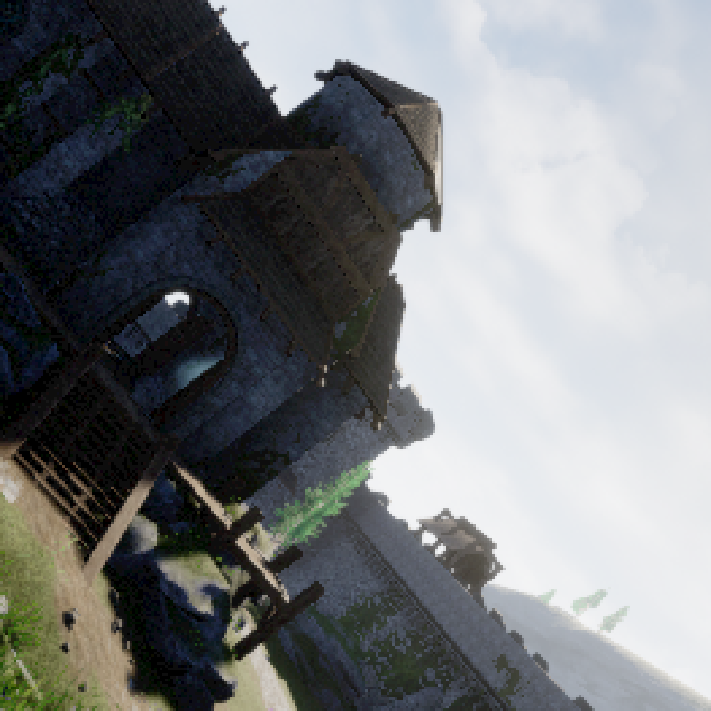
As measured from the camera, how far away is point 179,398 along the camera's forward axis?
1000 inches

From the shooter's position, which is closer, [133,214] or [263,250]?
[263,250]

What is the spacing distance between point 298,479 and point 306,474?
2.37 ft

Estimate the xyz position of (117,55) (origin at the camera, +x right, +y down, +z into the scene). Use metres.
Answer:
(-6.78, -8.27, 25.98)

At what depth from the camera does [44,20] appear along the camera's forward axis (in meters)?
25.4

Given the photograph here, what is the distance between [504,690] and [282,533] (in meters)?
19.3

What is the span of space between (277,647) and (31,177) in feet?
92.7

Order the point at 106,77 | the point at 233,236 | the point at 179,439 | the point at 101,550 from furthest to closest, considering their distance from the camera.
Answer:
1. the point at 106,77
2. the point at 233,236
3. the point at 179,439
4. the point at 101,550

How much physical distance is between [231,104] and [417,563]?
1448 inches

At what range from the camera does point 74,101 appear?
25824 mm

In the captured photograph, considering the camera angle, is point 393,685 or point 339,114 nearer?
point 339,114

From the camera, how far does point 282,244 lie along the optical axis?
24979 mm

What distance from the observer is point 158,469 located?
21.4m

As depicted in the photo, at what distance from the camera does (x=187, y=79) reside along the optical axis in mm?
26812

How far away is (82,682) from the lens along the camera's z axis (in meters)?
15.8

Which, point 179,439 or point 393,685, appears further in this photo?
point 393,685

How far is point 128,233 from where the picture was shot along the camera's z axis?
78.0 ft

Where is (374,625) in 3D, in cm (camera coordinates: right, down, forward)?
(119, 1768, 5411)

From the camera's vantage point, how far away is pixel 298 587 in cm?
6417

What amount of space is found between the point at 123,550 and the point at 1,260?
7418 millimetres

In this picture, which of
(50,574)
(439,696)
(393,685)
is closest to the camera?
(50,574)

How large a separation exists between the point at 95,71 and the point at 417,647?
36.4m

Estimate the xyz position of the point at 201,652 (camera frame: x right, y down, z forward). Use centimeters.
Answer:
(-404, 781, 2162)
